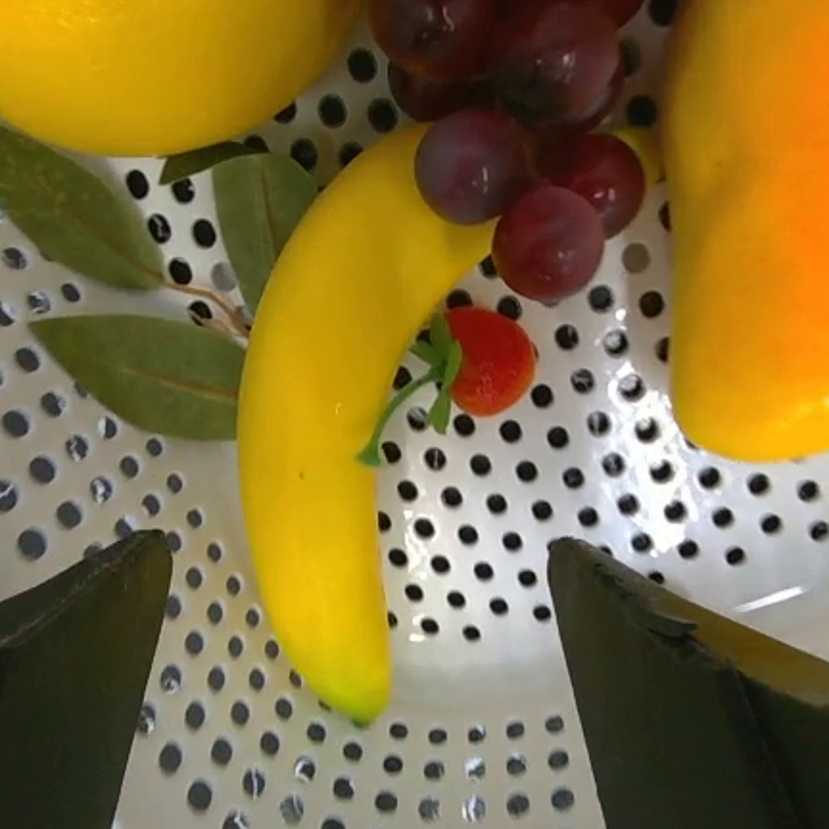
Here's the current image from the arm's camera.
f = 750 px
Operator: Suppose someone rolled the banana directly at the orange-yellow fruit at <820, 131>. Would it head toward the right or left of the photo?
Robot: right
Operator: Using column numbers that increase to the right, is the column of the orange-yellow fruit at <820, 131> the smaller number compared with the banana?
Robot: no
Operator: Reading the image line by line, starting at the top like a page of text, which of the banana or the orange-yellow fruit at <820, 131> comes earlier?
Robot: the orange-yellow fruit
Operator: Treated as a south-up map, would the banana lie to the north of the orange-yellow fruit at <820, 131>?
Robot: yes
